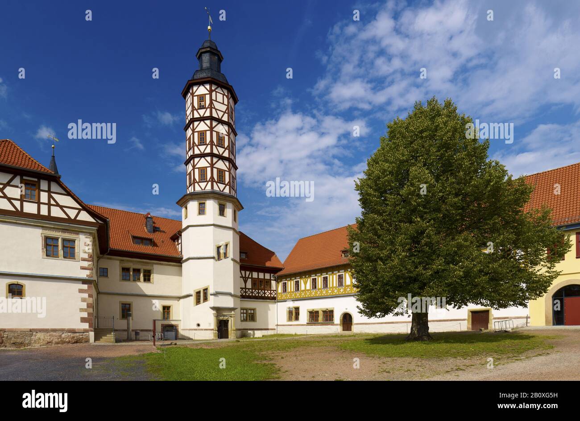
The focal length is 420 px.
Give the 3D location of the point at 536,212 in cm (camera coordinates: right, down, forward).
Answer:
(1200, 10, 2034)

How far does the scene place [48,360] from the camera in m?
16.4

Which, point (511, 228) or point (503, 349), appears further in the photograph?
point (511, 228)

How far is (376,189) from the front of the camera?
67.0 ft

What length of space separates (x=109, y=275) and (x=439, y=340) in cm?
2598

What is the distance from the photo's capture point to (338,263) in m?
37.6

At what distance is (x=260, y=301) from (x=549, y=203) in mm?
26475

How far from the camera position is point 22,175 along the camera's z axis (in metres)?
24.0

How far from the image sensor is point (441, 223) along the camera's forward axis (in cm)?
1898

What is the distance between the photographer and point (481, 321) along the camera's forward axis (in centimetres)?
2862

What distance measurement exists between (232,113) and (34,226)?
66.6 feet

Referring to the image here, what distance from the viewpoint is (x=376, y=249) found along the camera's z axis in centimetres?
1931

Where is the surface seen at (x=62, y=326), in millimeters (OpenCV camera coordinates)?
(-12992, 6629, 23844)

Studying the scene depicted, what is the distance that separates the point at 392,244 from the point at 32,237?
2001cm

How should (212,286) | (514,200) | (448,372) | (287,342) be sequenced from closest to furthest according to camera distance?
(448,372) < (514,200) < (287,342) < (212,286)

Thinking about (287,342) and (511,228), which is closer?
(511,228)

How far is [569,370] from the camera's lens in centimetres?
1041

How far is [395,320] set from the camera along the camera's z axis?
33.2 metres

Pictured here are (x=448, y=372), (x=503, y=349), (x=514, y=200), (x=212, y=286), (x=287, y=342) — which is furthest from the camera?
(x=212, y=286)

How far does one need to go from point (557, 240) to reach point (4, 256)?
2851cm

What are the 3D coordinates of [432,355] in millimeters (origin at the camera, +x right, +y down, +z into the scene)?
(5166, 5230, 15102)

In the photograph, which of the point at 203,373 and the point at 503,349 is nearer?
the point at 203,373

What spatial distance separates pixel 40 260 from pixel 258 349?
538 inches
